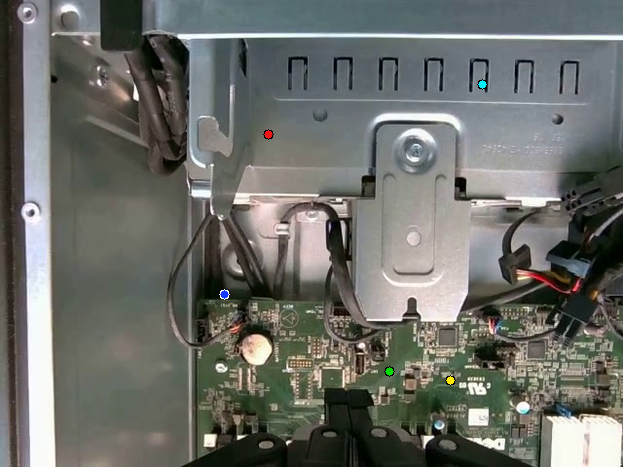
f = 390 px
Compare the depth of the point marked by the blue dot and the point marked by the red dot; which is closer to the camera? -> It's the point marked by the red dot.
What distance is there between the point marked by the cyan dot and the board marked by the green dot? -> Straight line: 176 mm.
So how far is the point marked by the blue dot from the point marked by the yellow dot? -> About 160 mm apart.
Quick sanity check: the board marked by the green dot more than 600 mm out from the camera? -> No.
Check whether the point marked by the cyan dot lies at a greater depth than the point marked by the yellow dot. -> No.
